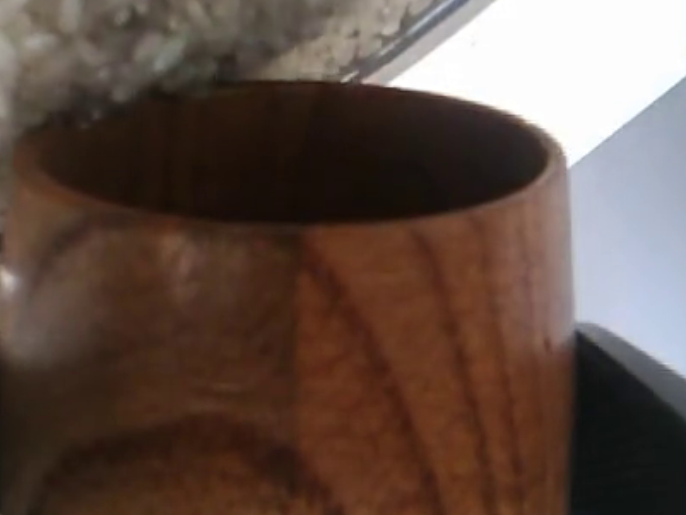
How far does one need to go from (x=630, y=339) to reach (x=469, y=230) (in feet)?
1.811

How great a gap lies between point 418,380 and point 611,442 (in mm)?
34

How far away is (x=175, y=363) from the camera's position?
0.077 metres

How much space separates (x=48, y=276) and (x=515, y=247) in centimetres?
4.8

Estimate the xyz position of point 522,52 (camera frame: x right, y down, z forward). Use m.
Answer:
(0.058, -0.067, 0.278)

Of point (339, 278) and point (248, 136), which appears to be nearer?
point (339, 278)

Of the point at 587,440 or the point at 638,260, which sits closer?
the point at 587,440

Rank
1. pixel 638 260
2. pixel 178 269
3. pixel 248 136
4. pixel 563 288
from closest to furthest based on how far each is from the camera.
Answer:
1. pixel 178 269
2. pixel 563 288
3. pixel 248 136
4. pixel 638 260

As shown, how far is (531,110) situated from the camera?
1.092 feet

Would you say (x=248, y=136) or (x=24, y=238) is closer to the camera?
(x=24, y=238)

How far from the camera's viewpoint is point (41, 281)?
85 millimetres

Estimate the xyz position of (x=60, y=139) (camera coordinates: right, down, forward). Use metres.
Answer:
(-0.038, -0.016, 0.111)

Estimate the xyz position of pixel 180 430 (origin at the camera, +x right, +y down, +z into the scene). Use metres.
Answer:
(-0.015, 0.016, 0.078)

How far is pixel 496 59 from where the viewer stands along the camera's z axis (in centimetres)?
27.0

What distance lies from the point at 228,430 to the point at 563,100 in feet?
0.963

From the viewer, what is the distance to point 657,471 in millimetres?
94

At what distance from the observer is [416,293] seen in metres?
0.079

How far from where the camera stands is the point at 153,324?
0.254 ft

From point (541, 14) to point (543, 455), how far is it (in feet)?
0.643

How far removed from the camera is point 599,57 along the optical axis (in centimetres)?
32.5

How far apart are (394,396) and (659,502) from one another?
0.034 meters

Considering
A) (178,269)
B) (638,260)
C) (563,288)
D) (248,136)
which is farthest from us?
(638,260)

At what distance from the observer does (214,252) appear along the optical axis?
75 mm
